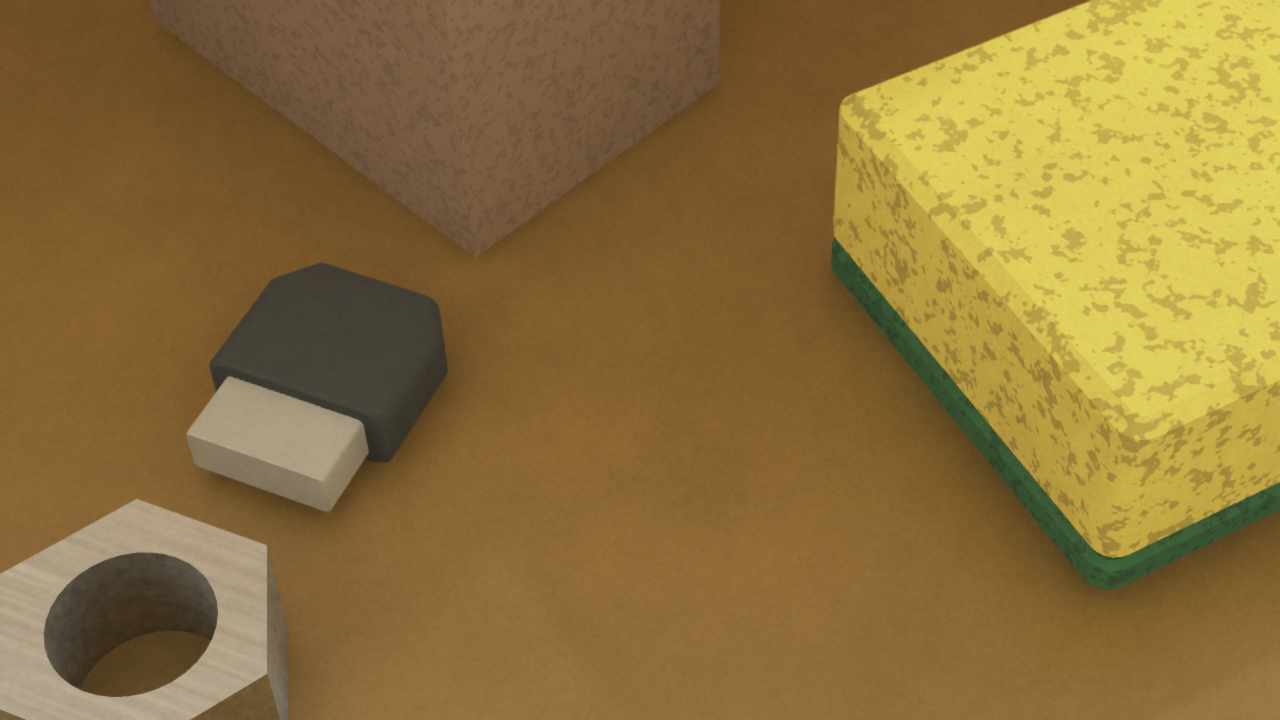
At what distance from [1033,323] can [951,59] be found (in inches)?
1.85

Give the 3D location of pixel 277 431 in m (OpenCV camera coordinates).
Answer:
(-0.048, 0.009, 0.289)

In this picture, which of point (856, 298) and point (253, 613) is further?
point (856, 298)

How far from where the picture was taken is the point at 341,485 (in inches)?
11.38

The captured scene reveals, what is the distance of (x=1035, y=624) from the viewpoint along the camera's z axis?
27.7 cm

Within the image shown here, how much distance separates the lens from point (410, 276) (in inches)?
12.56

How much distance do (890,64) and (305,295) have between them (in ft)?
0.338

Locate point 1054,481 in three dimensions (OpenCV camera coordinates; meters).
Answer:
(0.052, 0.015, 0.277)

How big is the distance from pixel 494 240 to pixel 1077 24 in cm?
8.8

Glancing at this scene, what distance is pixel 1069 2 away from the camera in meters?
0.354

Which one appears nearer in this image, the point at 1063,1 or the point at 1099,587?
the point at 1099,587

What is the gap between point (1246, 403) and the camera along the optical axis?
261 mm

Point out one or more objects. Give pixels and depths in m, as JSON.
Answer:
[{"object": "nut", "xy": [137, 597], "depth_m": 0.274}]

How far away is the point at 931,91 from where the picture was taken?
293mm

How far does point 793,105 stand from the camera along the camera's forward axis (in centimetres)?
34.0

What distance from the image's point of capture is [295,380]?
292 millimetres

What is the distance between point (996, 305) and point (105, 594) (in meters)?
0.116

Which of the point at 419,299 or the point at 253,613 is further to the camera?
the point at 419,299
